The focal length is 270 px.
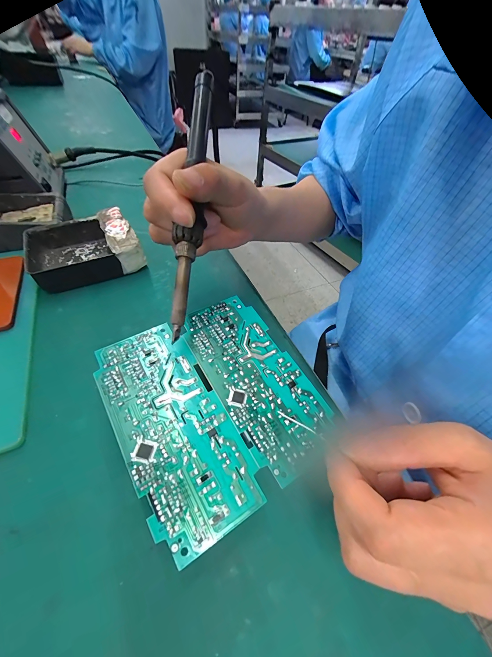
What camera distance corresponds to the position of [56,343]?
214mm

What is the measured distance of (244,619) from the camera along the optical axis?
4.90 inches

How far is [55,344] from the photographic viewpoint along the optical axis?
21.4 centimetres

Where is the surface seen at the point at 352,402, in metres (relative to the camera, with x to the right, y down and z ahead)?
(0.131, 0.090, 0.328)

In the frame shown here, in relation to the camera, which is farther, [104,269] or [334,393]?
[334,393]

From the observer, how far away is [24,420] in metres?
0.17

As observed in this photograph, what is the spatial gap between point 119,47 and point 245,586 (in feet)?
6.68

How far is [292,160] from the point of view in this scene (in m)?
1.65

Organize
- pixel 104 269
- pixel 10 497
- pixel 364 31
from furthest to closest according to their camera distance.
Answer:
pixel 364 31
pixel 104 269
pixel 10 497

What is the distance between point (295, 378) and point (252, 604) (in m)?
0.12

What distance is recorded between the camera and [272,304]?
1.27 meters

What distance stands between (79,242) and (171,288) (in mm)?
124

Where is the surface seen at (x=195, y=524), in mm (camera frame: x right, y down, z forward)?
(-25, 98, 133)

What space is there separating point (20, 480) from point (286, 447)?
154 millimetres

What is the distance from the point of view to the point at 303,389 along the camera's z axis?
0.18m

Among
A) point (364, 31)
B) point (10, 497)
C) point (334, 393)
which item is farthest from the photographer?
point (364, 31)

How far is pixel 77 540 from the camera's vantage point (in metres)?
0.14

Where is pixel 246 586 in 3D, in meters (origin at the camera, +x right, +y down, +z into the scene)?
(0.000, 0.127, 0.132)

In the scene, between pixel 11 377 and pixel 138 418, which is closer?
pixel 138 418

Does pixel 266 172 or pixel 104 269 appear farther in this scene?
pixel 266 172

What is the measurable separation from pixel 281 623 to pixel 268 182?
7.246ft

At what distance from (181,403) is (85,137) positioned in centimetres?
71.9

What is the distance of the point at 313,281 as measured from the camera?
1.42 m
